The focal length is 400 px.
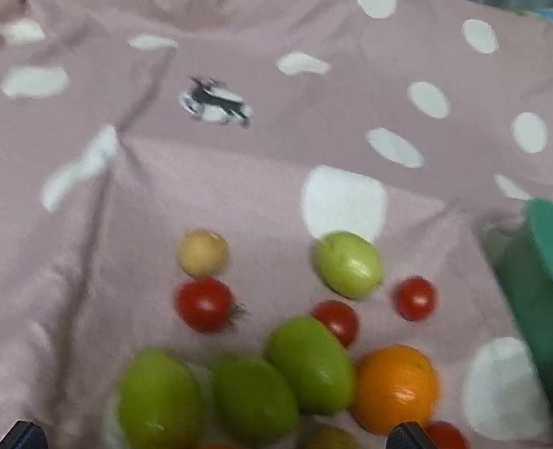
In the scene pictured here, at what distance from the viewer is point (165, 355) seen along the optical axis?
15.5cm

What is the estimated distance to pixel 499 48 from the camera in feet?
1.917

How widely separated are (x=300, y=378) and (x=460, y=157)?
429mm

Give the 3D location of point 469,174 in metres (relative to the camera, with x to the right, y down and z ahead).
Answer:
(0.241, -0.072, 0.465)

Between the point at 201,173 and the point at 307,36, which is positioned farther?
the point at 307,36

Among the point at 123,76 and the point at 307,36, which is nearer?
the point at 123,76

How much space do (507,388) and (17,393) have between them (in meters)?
0.258

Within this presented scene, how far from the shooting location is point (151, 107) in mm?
339

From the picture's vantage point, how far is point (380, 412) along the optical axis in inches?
6.65

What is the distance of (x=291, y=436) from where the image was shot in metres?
0.169

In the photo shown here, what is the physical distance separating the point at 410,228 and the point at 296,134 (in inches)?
5.64

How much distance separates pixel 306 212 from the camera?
28.1 cm

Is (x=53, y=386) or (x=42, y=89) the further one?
(x=42, y=89)

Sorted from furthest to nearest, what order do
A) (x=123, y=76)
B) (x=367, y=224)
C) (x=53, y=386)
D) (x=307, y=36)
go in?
(x=307, y=36) → (x=123, y=76) → (x=367, y=224) → (x=53, y=386)

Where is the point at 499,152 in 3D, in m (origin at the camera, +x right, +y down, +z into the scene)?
(0.351, -0.128, 0.561)

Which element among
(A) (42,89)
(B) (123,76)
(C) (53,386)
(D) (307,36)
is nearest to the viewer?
(C) (53,386)

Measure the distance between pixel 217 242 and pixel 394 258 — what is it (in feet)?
0.436

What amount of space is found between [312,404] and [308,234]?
13.1cm

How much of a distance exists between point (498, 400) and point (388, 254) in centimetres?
12.8

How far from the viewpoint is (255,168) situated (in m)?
0.277

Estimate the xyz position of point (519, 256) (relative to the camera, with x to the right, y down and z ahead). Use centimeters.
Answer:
(17.7, 1.4, 25.4)

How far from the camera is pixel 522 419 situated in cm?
18.8

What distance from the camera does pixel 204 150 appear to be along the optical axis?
0.883 ft
